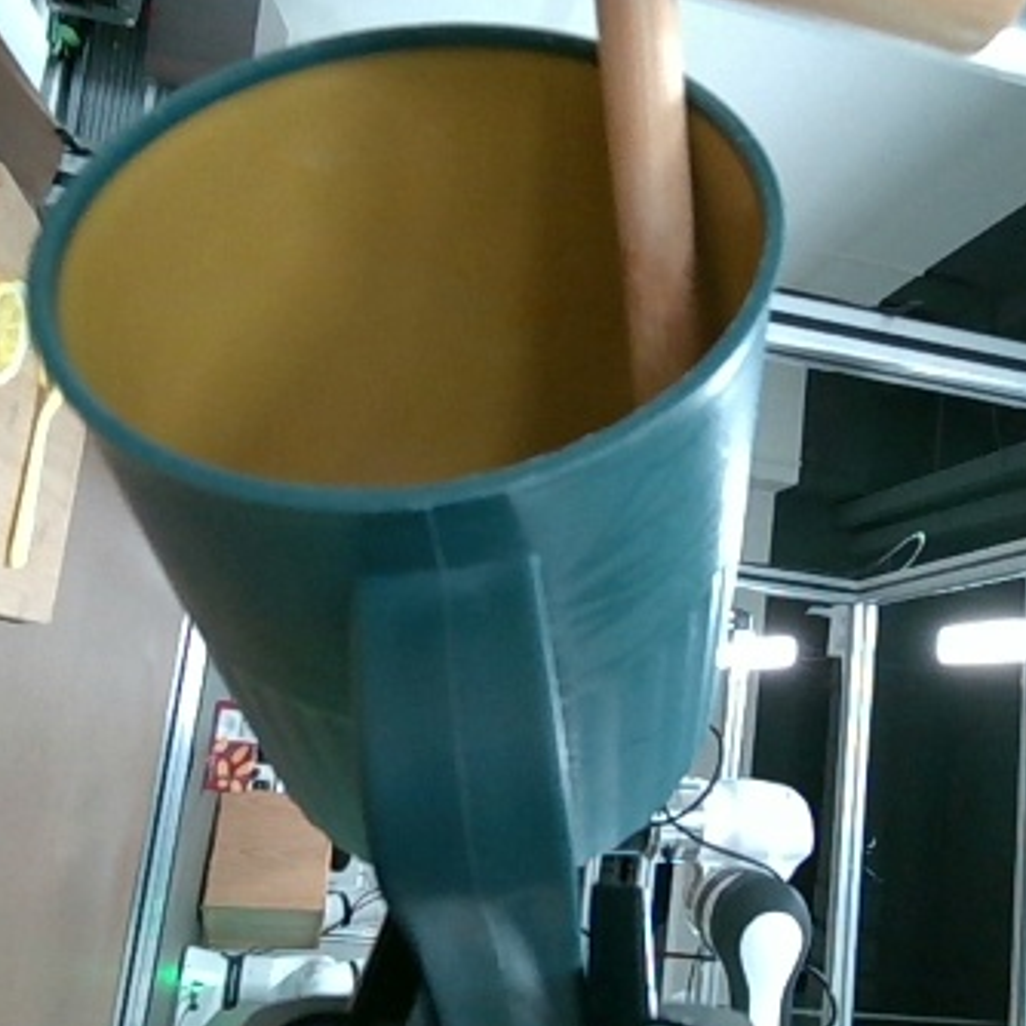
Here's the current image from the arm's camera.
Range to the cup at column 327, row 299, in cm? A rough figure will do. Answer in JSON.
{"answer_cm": 16}
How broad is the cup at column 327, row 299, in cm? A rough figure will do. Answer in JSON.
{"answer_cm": 6}
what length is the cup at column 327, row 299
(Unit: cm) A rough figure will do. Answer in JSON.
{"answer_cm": 10}
